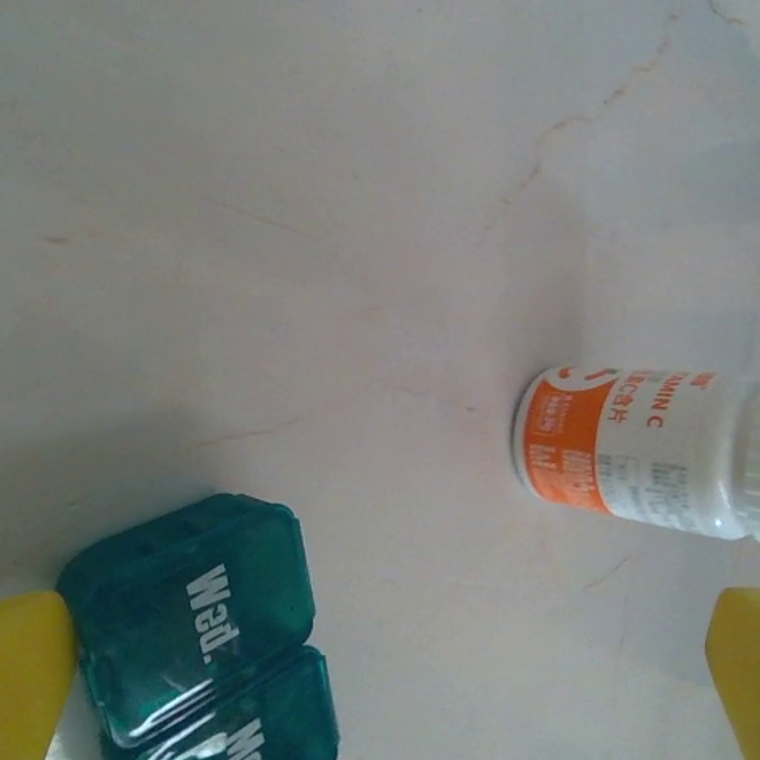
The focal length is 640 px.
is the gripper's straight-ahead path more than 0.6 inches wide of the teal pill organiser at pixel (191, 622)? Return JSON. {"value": true}
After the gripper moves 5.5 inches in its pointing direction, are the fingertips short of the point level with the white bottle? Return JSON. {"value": false}
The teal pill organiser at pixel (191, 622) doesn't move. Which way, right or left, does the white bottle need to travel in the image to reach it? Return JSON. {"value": "left"}
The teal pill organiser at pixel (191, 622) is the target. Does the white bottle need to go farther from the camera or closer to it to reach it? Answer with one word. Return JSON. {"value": "closer"}
